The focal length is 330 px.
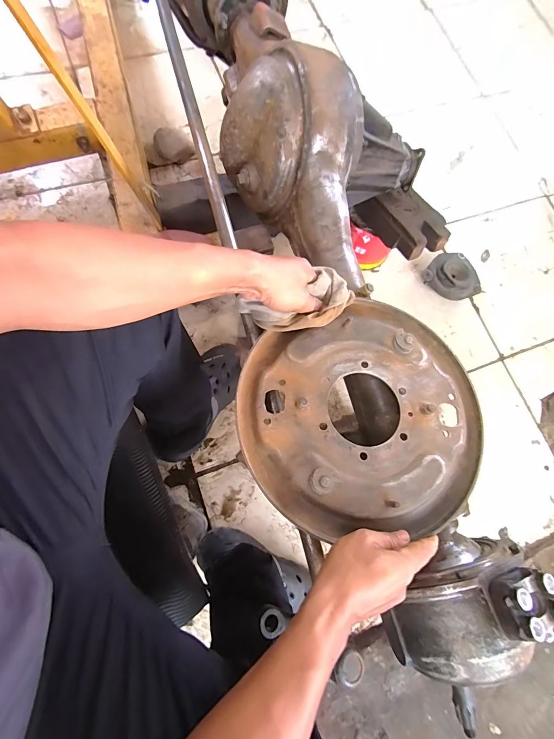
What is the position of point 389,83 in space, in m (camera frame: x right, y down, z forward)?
(0.340, -0.866, 1.009)

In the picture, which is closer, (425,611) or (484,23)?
(425,611)

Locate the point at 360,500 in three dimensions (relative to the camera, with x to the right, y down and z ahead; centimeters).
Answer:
(9.3, 14.5, 36.9)

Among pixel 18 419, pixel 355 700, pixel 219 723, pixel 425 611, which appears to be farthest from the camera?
pixel 355 700

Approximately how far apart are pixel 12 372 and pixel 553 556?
102.7 cm

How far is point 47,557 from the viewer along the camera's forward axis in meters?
0.31

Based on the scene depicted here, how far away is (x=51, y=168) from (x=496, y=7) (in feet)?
4.63

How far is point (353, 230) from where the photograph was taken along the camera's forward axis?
75.9cm

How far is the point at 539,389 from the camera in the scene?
810mm

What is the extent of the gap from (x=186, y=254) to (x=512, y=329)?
2.856ft

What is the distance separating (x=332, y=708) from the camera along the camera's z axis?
1.984 ft

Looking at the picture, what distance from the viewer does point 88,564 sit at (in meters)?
0.32

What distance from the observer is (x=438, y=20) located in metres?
1.05

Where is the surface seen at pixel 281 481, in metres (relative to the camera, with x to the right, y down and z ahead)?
(0.005, 0.128, 0.380)

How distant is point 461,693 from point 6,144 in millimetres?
1222

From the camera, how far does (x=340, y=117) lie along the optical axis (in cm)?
46.7

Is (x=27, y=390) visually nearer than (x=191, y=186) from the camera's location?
Yes

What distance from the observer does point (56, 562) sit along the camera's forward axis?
311 mm

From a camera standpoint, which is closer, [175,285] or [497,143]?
[175,285]

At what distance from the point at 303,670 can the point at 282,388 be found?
0.842ft

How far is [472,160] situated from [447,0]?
571 mm

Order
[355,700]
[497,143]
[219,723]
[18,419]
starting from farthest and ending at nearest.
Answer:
1. [497,143]
2. [355,700]
3. [18,419]
4. [219,723]

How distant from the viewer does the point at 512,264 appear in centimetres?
88.3
